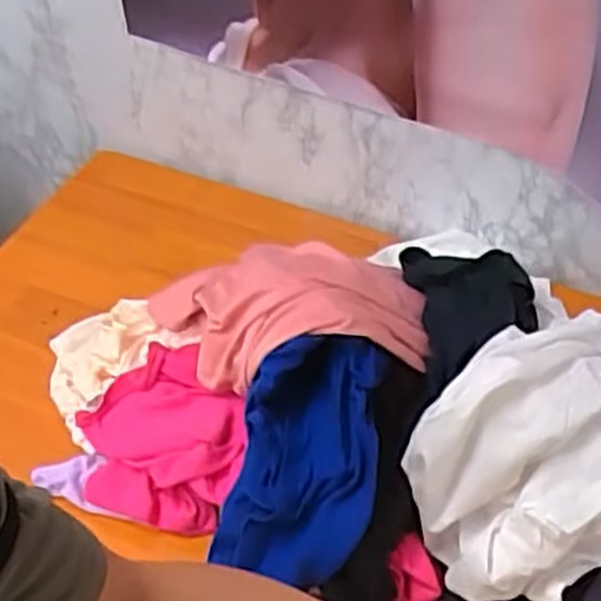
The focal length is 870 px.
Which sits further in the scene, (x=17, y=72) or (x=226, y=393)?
(x=17, y=72)

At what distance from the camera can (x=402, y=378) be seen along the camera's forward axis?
2.654 ft

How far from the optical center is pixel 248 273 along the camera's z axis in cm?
85.4

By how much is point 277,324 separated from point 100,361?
0.231 metres

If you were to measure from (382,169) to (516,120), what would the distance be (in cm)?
17.7

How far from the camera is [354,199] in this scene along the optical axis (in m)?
1.102

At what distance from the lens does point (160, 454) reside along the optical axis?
31.57 inches

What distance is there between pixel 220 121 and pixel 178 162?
11.2 centimetres

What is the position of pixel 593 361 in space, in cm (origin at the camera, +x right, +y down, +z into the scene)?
(25.8, 5.4, 76.8)

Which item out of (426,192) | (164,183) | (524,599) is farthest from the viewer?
(164,183)

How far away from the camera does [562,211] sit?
0.971m

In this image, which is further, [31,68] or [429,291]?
[31,68]

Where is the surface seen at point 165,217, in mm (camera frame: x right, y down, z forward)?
(-178, -109, 1145)

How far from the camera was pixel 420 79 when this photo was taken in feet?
3.143

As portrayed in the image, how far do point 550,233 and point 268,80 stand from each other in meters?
0.377

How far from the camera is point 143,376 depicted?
2.876ft

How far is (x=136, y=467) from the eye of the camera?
812mm

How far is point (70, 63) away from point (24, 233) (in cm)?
24.9

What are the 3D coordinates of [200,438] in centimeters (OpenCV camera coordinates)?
(-9.2, 12.7, 79.7)

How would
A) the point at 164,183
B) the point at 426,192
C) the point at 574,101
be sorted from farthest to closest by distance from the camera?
the point at 164,183 > the point at 426,192 > the point at 574,101

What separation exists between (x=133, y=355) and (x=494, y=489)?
39.0 cm

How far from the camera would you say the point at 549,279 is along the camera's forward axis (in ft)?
3.404

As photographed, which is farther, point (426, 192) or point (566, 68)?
point (426, 192)
